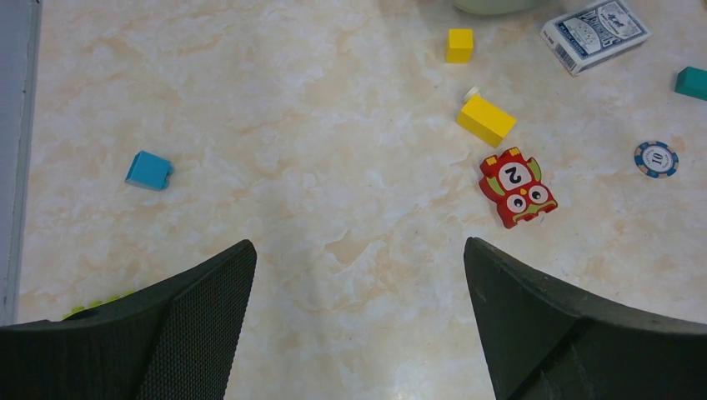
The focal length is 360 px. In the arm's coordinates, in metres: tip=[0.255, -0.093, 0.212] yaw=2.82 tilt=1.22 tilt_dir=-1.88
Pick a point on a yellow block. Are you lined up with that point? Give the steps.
Yellow block: at (484, 120)
Where the gripper would land if lowered vertically: (370, 293)
Error right in the image ≈ 0.116 m
Error up in the image ≈ 0.162 m
Image right, in the arm's axes = (cos(yaw), sin(yaw)) = (cos(2.82), sin(2.82)) = (-0.949, 0.316)
Image up, in the arm's axes = (-sin(yaw), cos(yaw)) = (-0.316, -0.949)
Move = error right * image right + error up * image up = 0.116 * (-0.949, 0.316) + 0.162 * (-0.316, -0.949) = (-0.161, -0.117) m
Target = tip + move = (0.255, -0.093) + (-0.161, -0.117) = (0.094, -0.210) m
Length of the move = sqrt((-0.161)^2 + (-0.117)^2) = 0.199 m
Lined up (within 0.02 m)? 0.199 >= 0.02, so no
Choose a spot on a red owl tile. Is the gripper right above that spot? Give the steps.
Red owl tile: at (511, 185)
Where the gripper would land if lowered vertically: (370, 293)
Error right in the image ≈ 0.135 m
Error up in the image ≈ 0.095 m
Image right, in the arm's axes = (cos(yaw), sin(yaw)) = (cos(2.82), sin(2.82)) = (-0.949, 0.316)
Image up, in the arm's axes = (-sin(yaw), cos(yaw)) = (-0.316, -0.949)
Move = error right * image right + error up * image up = 0.135 * (-0.949, 0.316) + 0.095 * (-0.316, -0.949) = (-0.158, -0.047) m
Target = tip + move = (0.255, -0.093) + (-0.158, -0.047) = (0.097, -0.140) m
Length of the move = sqrt((-0.158)^2 + (-0.047)^2) = 0.165 m
Lined up (within 0.02 m)? 0.165 >= 0.02, so no
